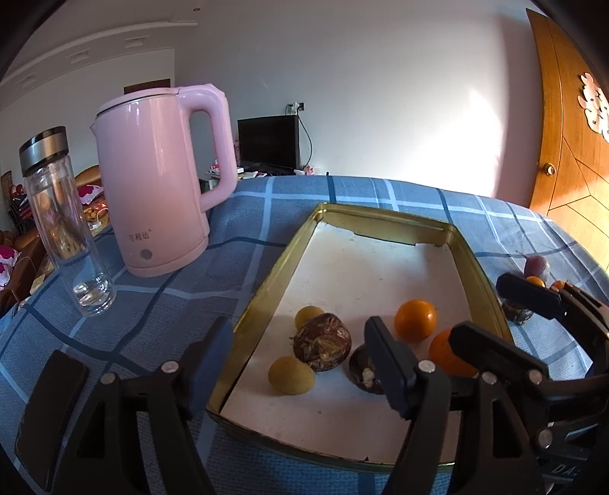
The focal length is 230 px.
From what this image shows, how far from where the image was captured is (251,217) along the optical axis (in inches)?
13.67

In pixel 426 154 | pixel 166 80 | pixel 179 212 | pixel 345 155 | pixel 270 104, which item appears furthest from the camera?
pixel 166 80

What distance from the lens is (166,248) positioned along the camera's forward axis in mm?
252

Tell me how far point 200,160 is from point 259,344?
11.882 feet

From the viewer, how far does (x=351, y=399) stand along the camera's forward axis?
5.24 inches

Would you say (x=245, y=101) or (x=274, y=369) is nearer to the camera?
(x=274, y=369)

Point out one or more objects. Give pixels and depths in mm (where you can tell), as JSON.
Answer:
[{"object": "gold-rimmed tray", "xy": [262, 300], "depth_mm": 171}, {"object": "clear glass bottle", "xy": [62, 232]}, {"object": "small yellow fruit", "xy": [290, 374], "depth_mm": 128}, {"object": "wrinkled brown fruit", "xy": [323, 342], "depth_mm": 143}, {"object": "pink kettle", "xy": [160, 179], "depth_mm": 219}, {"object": "blue checked tabletop", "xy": [152, 311], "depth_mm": 203}]

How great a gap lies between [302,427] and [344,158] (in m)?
1.66

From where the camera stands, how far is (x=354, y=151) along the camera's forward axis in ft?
4.72

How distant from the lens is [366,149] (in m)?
1.37

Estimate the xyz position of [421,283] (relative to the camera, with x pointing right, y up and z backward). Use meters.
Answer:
(0.139, -0.026, -0.235)

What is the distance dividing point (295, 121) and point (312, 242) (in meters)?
1.53

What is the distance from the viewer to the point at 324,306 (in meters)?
0.21

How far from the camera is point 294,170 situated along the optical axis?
1.68 m

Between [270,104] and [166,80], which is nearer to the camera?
[270,104]

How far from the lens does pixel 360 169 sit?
1.47m

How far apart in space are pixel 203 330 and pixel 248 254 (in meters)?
0.12

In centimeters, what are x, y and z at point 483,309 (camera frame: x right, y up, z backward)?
(17.2, -4.6, -16.1)
